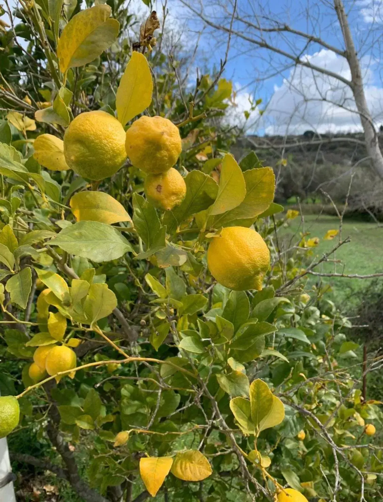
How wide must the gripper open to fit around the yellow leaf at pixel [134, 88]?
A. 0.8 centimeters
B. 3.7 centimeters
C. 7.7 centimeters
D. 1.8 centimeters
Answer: B
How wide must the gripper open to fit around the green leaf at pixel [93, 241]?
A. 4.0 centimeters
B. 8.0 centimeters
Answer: A
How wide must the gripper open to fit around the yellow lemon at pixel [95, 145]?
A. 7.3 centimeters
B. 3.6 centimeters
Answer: A
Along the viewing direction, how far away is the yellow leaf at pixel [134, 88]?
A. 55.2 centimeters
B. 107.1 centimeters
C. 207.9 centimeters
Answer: A
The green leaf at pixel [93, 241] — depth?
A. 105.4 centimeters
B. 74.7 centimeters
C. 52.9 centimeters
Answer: C
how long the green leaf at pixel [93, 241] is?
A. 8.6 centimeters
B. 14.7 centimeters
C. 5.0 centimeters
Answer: A
